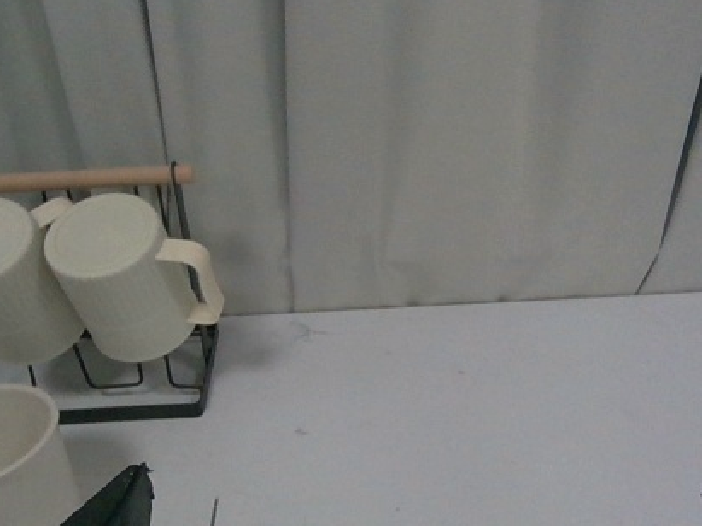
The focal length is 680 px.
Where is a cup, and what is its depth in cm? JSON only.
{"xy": [113, 257], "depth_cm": 42.1}
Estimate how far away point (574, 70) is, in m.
0.523
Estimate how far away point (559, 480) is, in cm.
45.8
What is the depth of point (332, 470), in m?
0.471
